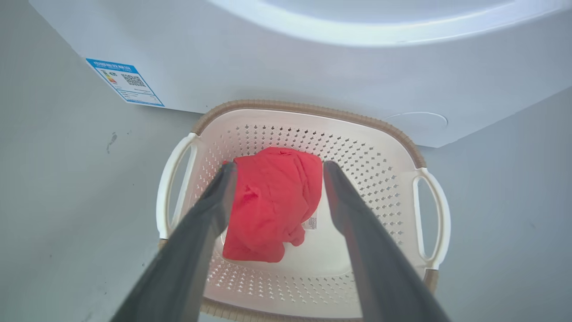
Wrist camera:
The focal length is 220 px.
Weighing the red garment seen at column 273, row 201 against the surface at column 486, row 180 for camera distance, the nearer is the red garment seen at column 273, row 201.
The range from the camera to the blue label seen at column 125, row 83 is 337 millimetres.
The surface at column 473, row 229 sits 412 millimetres from the camera.
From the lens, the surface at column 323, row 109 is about 289 millimetres away.
